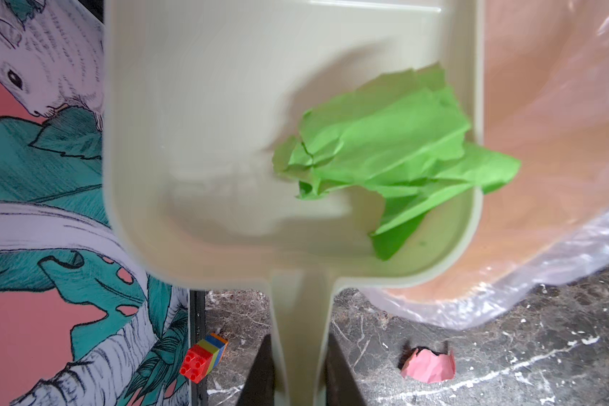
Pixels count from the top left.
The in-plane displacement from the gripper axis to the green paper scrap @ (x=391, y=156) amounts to 3 cm right and 7 cm up.
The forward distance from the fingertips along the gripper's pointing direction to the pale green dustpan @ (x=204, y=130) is 4 cm.
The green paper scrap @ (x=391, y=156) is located 7 cm from the end effector's fingertips.
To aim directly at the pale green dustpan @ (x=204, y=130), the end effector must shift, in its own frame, up.
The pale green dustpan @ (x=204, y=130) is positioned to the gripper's left.
